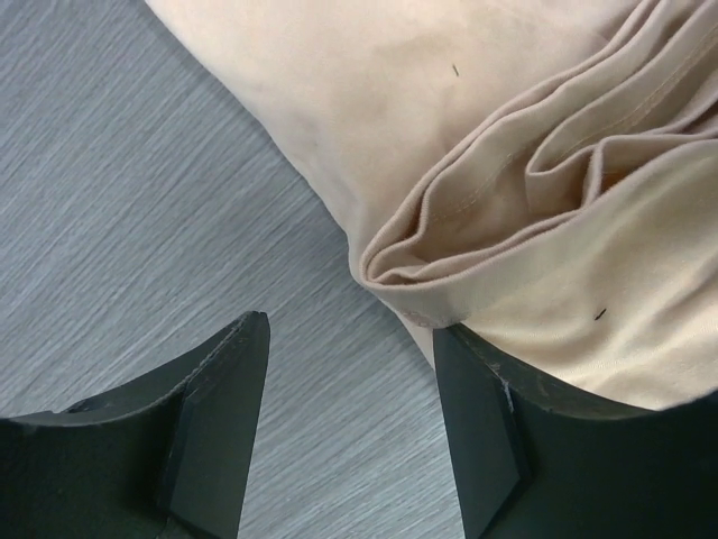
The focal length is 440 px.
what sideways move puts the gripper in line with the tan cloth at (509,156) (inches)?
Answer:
right: 2.2
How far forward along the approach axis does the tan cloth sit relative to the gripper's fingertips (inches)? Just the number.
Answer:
1.9
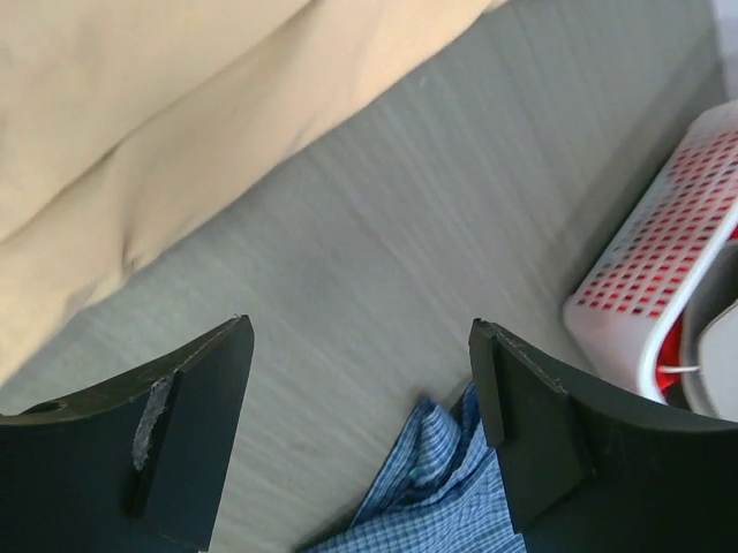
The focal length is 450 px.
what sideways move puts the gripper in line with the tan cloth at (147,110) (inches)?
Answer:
left: 4.1
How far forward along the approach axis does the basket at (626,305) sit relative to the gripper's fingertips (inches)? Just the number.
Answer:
5.1
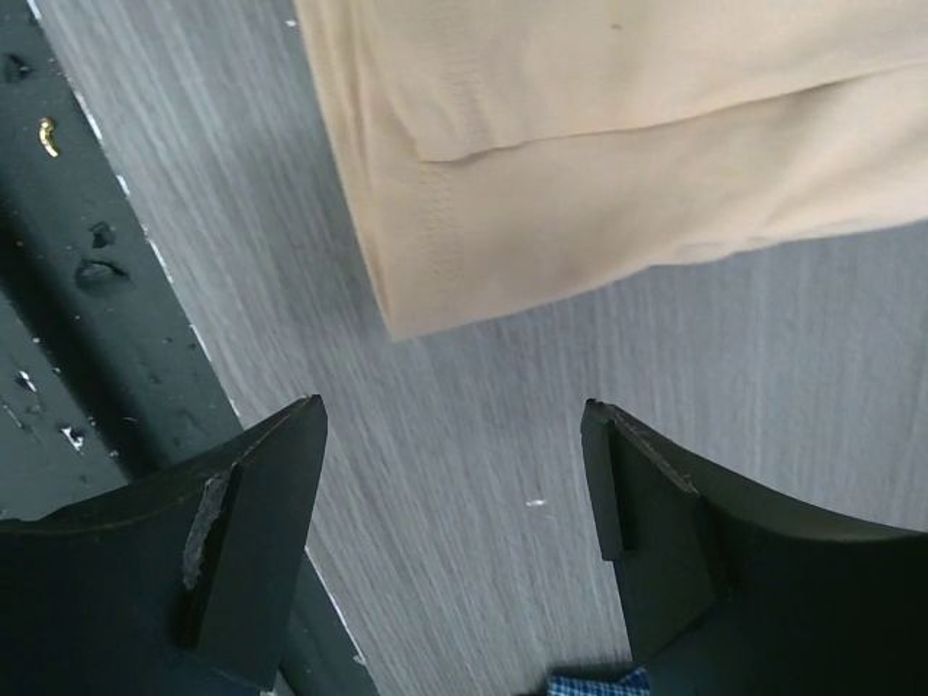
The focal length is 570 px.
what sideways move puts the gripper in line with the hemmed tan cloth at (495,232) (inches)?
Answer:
right: 0.4
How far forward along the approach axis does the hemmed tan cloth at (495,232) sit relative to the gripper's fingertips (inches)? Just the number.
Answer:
2.0
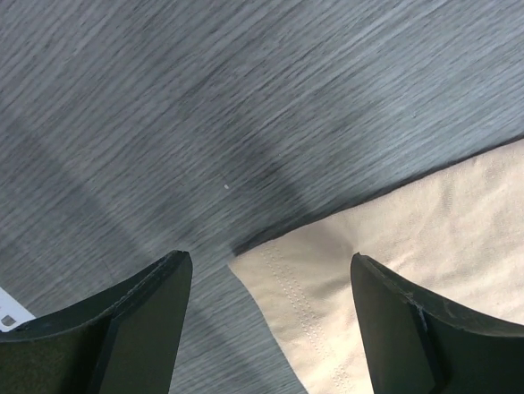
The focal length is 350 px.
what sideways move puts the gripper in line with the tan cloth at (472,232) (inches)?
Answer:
right: 3.5
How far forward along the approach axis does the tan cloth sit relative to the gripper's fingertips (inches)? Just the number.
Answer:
0.4
